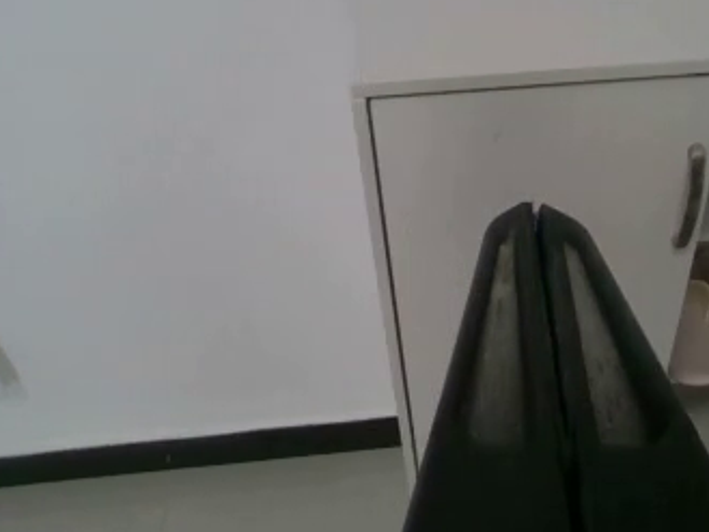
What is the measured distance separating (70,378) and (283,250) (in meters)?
0.345

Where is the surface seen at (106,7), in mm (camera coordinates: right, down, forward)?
(-211, -225, 656)

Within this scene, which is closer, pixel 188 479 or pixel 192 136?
pixel 192 136

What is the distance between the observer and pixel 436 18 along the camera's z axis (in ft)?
1.544

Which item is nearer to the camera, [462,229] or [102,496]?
[462,229]

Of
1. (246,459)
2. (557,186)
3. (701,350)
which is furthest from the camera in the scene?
(246,459)

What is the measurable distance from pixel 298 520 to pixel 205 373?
0.783 feet

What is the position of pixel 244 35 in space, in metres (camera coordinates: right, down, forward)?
(-0.097, -0.209, 0.666)

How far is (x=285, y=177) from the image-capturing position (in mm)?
759

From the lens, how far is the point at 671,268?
0.489 m

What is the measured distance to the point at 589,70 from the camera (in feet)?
1.287

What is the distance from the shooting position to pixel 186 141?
73.6 cm

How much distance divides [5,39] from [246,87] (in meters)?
0.205

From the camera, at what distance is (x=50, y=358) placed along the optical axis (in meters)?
0.938

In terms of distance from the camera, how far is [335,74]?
67.9cm

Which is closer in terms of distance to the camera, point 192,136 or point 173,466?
point 192,136

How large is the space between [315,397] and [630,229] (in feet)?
1.982

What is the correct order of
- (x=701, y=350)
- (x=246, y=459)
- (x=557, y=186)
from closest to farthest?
1. (x=557, y=186)
2. (x=701, y=350)
3. (x=246, y=459)

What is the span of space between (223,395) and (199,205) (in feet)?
1.004

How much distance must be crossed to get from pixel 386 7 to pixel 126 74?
30.2 centimetres

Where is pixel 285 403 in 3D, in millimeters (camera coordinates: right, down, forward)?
(-90, 186, 991)

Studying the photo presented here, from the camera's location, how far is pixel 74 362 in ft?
3.093

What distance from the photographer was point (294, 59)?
0.675 m
